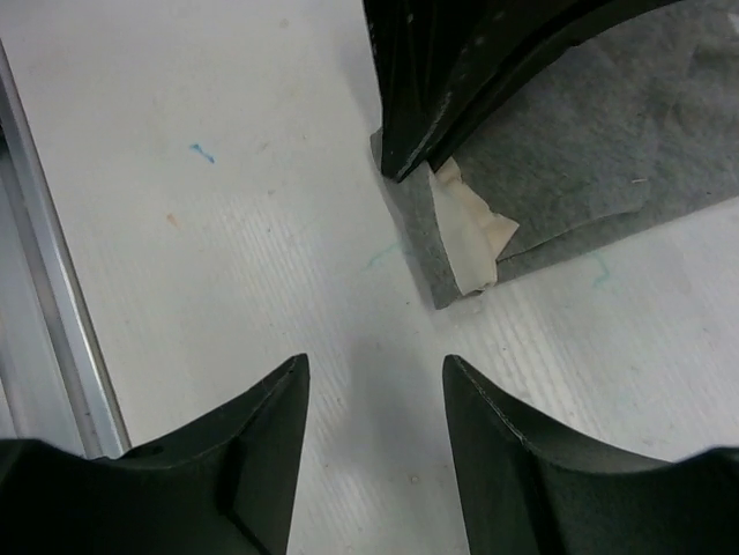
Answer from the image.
Is it the surface at [460, 258] or the surface at [104, 431] that's farther from the camera? The surface at [104, 431]
How far away does the surface at [222, 261] sit from the point where this was shot, in cm? 21.7 centimeters
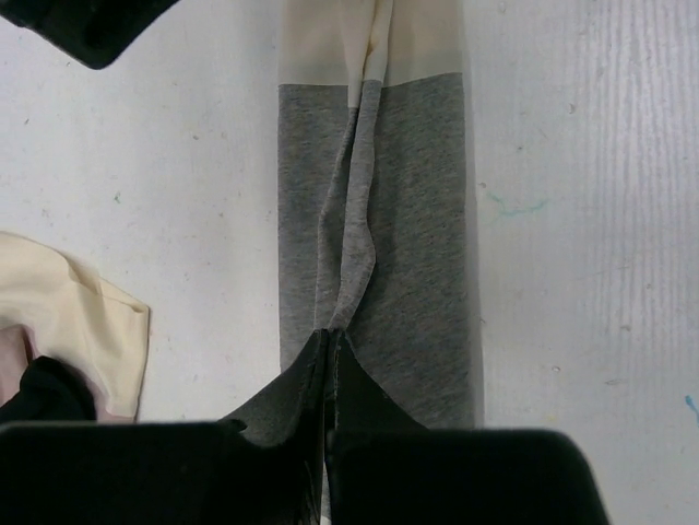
Is it the surface at [54, 60] or the surface at [604, 483] that's farther from the camera? The surface at [54, 60]
How far away does the surface at [565, 408] sit from the point where this was shot, in cm? 18.5 centimeters
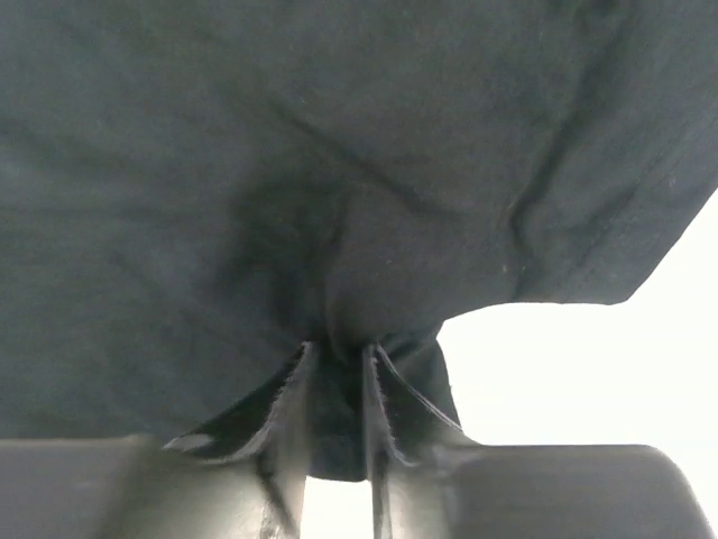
Is it the surface at [554, 54] or the surface at [336, 280] that's farther from the camera? The surface at [336, 280]
How far away does the surface at [374, 140] sit from the point where this was shot, in cm? 11.2 centimeters
